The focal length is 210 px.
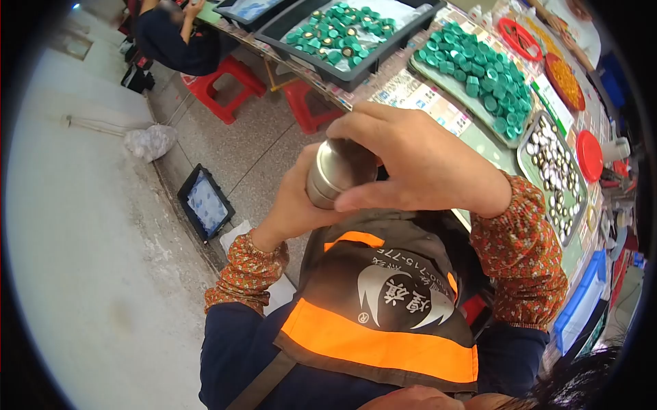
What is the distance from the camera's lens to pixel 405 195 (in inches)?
6.17

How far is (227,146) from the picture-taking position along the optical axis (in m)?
1.315

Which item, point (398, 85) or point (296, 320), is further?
point (398, 85)

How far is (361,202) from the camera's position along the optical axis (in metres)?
0.181

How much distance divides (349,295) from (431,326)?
118mm

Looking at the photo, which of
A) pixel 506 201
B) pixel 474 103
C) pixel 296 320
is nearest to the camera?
pixel 506 201

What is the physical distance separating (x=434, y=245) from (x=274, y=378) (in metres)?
0.418

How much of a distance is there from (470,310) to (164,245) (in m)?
1.634

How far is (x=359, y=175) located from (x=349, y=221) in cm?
27.0

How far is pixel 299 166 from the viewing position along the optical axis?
0.806 ft

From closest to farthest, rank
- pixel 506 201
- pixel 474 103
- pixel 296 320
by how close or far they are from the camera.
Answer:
pixel 506 201 < pixel 296 320 < pixel 474 103

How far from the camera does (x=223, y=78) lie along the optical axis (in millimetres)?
1368

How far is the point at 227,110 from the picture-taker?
1.171 meters

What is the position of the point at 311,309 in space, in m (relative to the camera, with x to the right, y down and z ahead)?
(-0.024, 0.130, 0.241)

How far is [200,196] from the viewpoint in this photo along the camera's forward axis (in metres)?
1.311

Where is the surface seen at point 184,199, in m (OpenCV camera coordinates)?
(-1.111, -0.044, 1.322)

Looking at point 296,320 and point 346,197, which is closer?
point 346,197

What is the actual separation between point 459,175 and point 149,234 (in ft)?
4.513

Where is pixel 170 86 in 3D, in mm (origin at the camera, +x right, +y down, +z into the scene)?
(-1748, -1301, 1526)

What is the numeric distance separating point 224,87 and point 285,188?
167.1 centimetres

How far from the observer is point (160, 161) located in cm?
144.9

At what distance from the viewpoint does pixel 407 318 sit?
241mm
